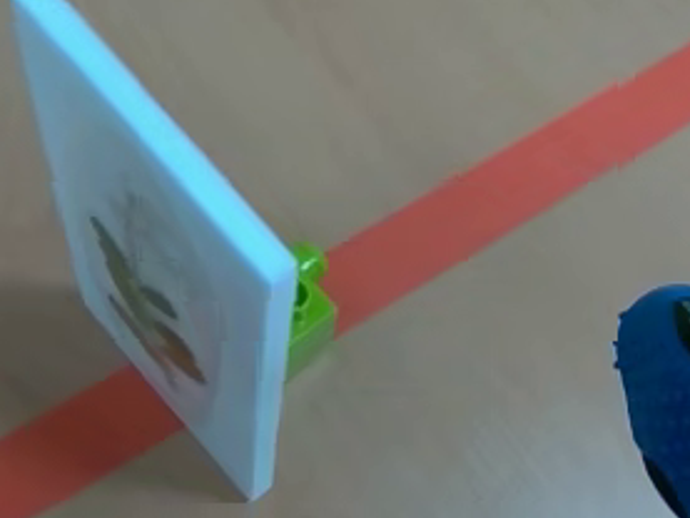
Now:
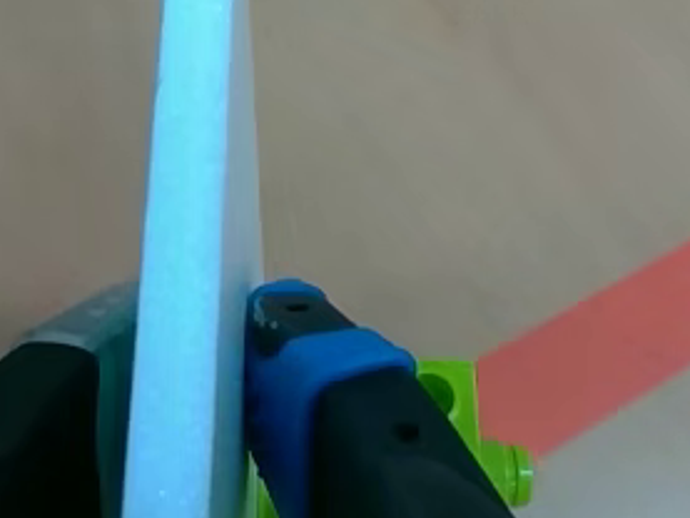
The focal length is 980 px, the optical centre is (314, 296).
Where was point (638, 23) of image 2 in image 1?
[437, 4]
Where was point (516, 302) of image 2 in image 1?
[337, 220]
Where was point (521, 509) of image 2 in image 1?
[340, 367]
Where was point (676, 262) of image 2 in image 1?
[461, 182]
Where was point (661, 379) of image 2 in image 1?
[448, 268]
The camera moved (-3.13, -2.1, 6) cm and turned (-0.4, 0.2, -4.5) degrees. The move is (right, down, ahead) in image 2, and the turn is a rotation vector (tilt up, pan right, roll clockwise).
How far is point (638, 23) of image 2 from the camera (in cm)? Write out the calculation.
Match in image 1: (437, 4)
Lens distortion: small
With the camera's turn undone = (437, 4) rotated by (0.4, -0.2, 4.5) degrees = (457, 7)
Parallax in x = 457 - 638 = -181 px
Pixels from centre = 457 - 314 = 143 px
Depth = (focal length * move right - pixels from centre * move ahead) / parallax = (980 * (-3.13) - 143 * 6) / (-181) = (-3067.4 - 858) / (-181) = -3925.4 / (-181) = 21.7 cm
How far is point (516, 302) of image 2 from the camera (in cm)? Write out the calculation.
Match in image 1: (337, 220)
Lens distortion: small
With the camera's turn undone = (337, 220) rotated by (0.4, -0.2, 4.5) degrees = (340, 215)
Parallax in x = 340 - 516 = -176 px
Pixels from centre = 340 - 314 = 26 px
Depth = (focal length * move right - pixels from centre * move ahead) / parallax = (980 * (-3.13) - 26 * 6) / (-176) = (-3067.4 - 156) / (-176) = -3223.4 / (-176) = 18.3 cm
